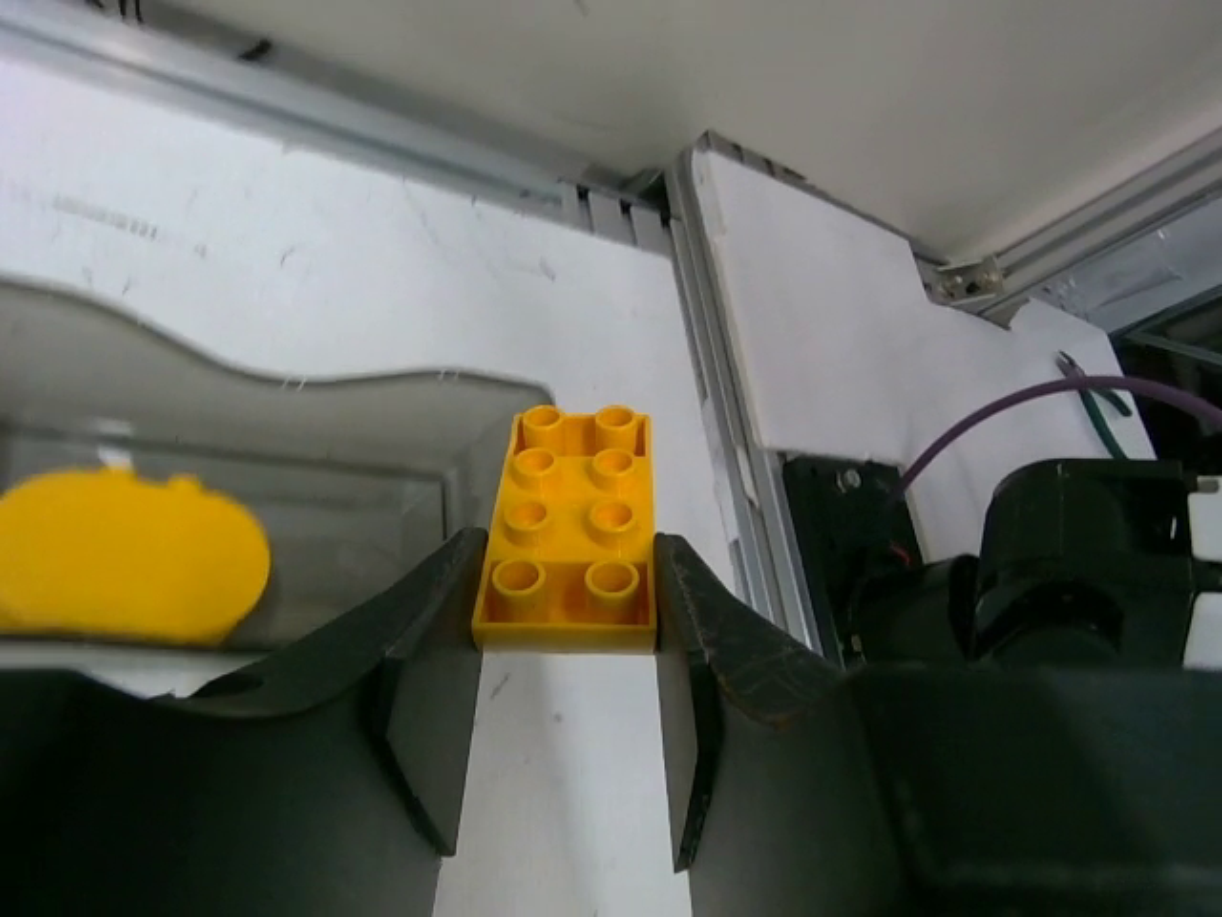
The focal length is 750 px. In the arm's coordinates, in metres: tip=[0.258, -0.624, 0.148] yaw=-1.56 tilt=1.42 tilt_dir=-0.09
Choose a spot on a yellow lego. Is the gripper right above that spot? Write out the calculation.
Yellow lego: at (566, 583)
Where the gripper would land: (569, 550)
Offset right in the image: about -0.005 m
Offset up in the image: about -0.010 m
Image right, in the arm's axes = (cos(yaw), sin(yaw)) = (cos(-1.56), sin(-1.56)) = (0.011, -1.000)
Image up, in the arm's axes = (-sin(yaw), cos(yaw)) = (1.000, 0.011)
Move = offset right * image right + offset up * image up = -0.005 * (0.011, -1.000) + (-0.010) * (1.000, 0.011) = (-0.010, 0.005) m
New position = tip + move = (0.258, -0.624) + (-0.010, 0.005) = (0.248, -0.619) m
Length of the move = sqrt((-0.010)^2 + 0.005^2) = 0.011 m
Lined up (within 0.02 m)? 0.011 < 0.02, so yes
